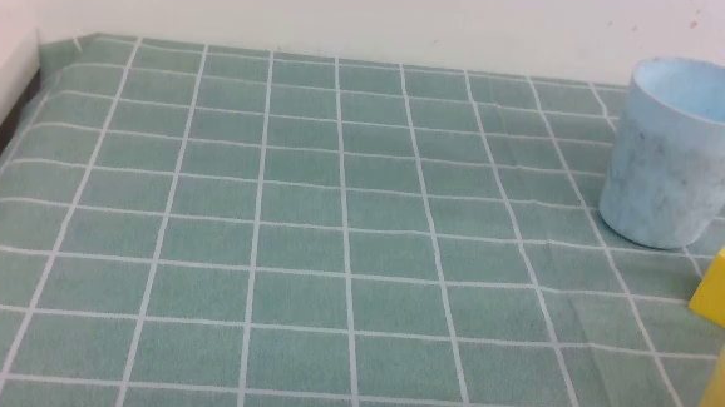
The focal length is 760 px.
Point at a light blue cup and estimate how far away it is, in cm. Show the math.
Location: (662, 198)
Opposite edges: (652, 245), (696, 60)
Size in pixels = √((696 - 652)² + (245 - 60)²) = 190 px
Physical size ≈ 10.0 cm
Depth = focal length · physical size / size in pixels = 760 · 10.0 / 190 = 40.0 cm
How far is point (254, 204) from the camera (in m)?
0.416
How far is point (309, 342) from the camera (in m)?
0.339
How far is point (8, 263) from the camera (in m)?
0.355
